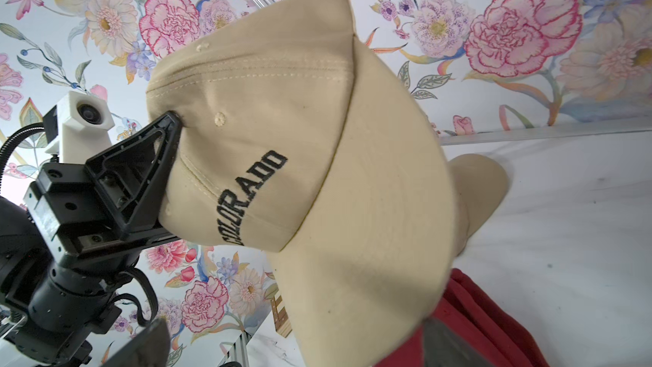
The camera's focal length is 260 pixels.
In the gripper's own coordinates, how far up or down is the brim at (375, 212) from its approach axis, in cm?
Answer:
3.1 centimeters up
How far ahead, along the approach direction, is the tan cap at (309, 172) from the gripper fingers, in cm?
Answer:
Approx. 6.1 centimeters
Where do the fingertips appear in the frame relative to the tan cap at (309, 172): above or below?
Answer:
Below
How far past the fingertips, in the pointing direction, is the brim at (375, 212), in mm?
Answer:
Approx. 31 millimeters
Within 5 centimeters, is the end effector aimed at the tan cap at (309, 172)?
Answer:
Yes
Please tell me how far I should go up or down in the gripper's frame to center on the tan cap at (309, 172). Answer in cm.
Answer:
3.5 centimeters up
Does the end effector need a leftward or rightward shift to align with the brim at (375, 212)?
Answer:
Right
